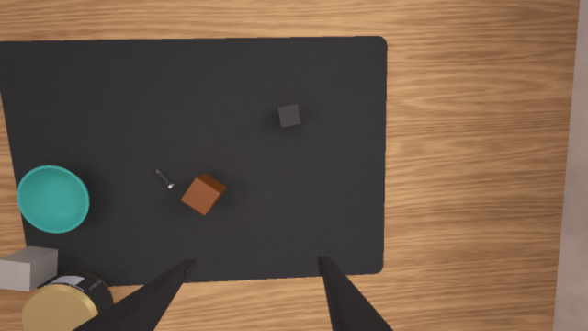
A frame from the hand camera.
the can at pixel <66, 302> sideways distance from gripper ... 23.3 centimeters left
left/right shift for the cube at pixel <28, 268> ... 27.0 centimeters left
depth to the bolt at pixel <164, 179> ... 29.8 centimeters
